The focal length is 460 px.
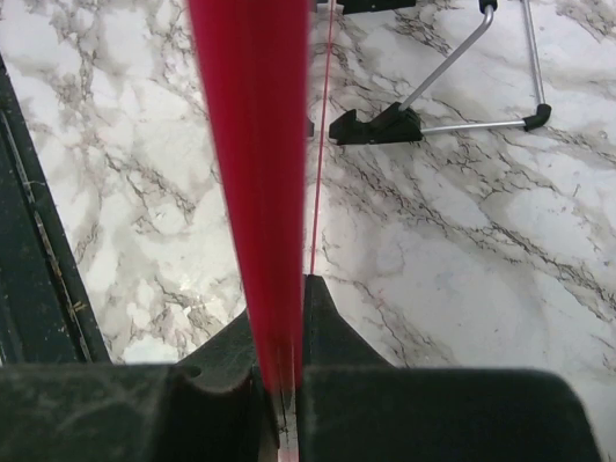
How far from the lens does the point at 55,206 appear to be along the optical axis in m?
0.44

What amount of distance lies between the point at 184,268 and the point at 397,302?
175 mm

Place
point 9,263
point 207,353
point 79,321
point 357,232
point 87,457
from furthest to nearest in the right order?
1. point 9,263
2. point 79,321
3. point 357,232
4. point 207,353
5. point 87,457

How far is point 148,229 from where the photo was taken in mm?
400

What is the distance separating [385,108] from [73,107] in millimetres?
332

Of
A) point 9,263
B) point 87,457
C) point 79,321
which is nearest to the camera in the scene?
point 87,457

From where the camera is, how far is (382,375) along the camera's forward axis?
33mm

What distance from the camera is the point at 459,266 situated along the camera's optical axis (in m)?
0.32

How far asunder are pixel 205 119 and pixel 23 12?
348 mm

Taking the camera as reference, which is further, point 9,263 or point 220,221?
point 9,263

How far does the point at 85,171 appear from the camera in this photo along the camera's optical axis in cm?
44.5

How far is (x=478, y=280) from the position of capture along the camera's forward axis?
314 millimetres

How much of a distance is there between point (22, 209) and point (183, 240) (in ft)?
0.61

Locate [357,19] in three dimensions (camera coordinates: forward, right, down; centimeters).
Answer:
(43.4, 4.7, -20.4)

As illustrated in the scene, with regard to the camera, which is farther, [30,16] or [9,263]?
[30,16]

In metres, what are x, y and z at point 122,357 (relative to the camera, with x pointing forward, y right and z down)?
(0.360, -0.147, 0.100)

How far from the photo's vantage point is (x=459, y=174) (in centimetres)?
34.8

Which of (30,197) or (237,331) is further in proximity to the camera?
(30,197)

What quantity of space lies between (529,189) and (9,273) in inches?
17.75

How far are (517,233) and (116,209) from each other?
0.34m

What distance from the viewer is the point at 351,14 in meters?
0.44

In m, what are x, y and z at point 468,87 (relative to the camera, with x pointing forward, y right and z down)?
(0.374, 0.134, -0.120)

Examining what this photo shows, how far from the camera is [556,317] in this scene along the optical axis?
0.962 feet
